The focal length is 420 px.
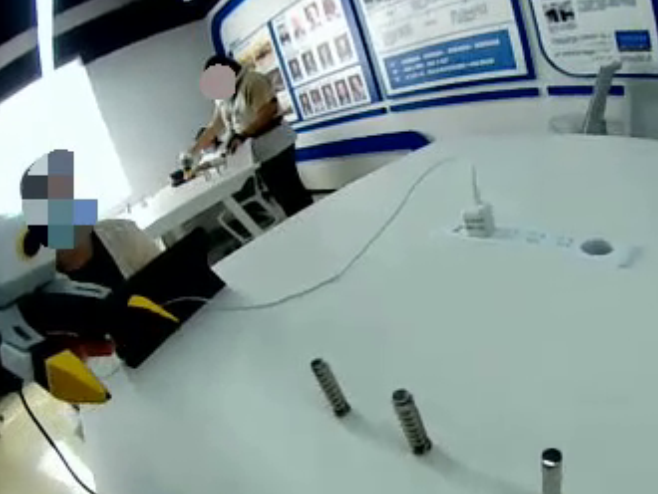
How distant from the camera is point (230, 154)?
2.547 metres

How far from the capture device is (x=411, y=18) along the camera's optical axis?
241.9cm

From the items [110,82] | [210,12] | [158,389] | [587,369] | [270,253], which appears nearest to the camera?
[587,369]

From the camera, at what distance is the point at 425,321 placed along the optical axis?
41.8 centimetres

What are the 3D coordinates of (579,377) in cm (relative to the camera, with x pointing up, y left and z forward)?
(-9.8, -19.3, 27.2)

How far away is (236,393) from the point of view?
43.1 cm

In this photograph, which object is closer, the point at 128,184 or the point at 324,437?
the point at 324,437

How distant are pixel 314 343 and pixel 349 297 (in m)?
0.089

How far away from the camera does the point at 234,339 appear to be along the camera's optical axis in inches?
21.50

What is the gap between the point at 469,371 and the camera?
1.078ft

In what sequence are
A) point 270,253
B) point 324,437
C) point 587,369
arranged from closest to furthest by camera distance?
1. point 587,369
2. point 324,437
3. point 270,253

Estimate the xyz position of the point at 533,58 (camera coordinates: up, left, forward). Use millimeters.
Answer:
(1083, -1022, 1934)

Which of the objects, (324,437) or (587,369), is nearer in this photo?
(587,369)

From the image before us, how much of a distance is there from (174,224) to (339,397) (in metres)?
1.930

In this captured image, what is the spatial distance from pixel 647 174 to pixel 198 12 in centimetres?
547.7

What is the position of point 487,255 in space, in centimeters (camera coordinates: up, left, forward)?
(-0.8, -19.6, 49.7)

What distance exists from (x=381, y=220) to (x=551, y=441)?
54.3cm

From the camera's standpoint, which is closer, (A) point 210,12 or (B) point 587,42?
(B) point 587,42

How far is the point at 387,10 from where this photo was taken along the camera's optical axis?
2.531 metres

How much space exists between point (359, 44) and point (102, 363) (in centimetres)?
285.3

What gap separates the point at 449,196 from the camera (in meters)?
0.738

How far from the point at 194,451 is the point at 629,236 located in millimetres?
555

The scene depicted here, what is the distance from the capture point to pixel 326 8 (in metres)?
2.965
